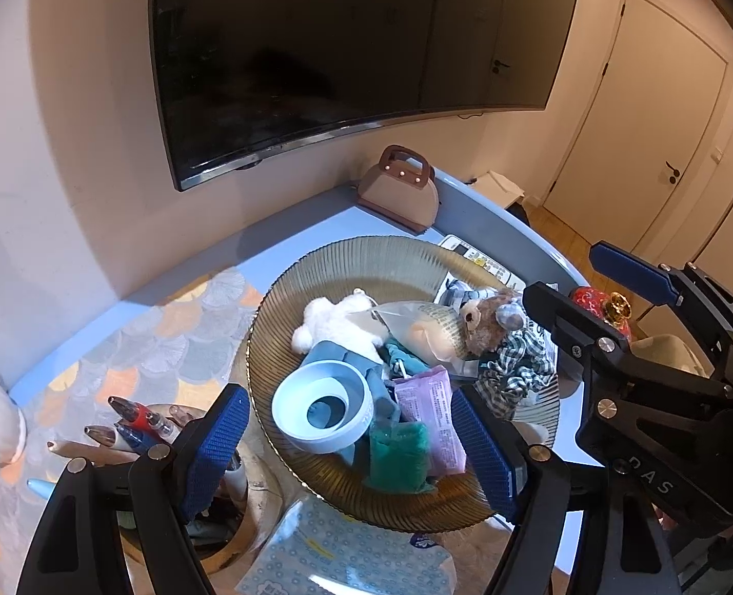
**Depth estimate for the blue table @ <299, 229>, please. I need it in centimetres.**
41.2 cm

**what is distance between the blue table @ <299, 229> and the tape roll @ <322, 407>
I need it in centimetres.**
26.2 cm

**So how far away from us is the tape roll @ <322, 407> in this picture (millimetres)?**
226 mm

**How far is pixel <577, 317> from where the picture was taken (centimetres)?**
10.3 cm

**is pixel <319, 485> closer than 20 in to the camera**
yes

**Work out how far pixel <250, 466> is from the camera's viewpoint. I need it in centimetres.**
12.6 cm

